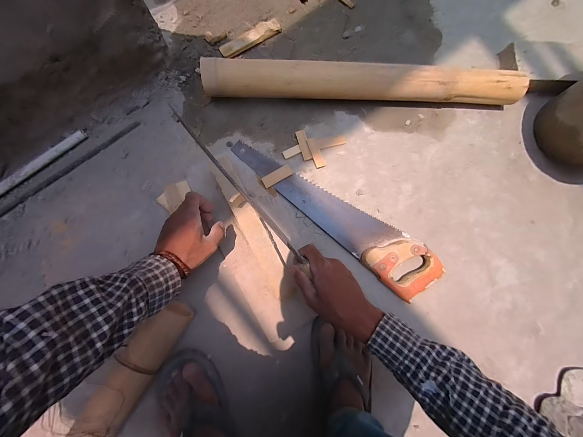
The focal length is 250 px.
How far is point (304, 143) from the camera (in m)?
0.525
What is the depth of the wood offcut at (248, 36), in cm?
54.8
